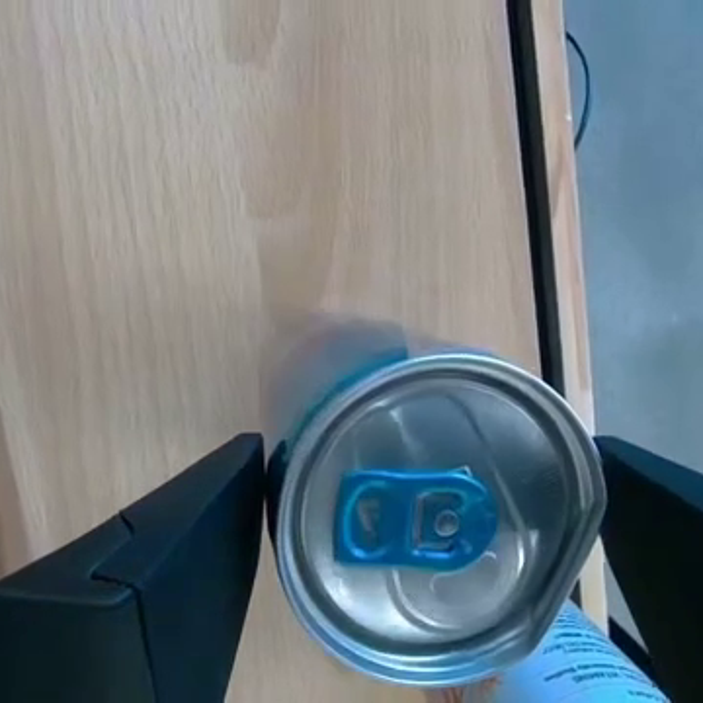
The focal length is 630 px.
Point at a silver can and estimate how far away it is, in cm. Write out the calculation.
Position in the image: (438, 500)
Edges: (275, 477), (587, 555)
Size in pixels = √((587 − 275)² + (555 − 477)²) = 322 px
Real size ≈ 5.1 cm
Depth = focal length × real size ÷ size in pixels = 630 × 5.1 ÷ 322 = 10.0 cm
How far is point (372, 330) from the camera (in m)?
0.23
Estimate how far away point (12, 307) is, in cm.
20.8
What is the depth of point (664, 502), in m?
0.08
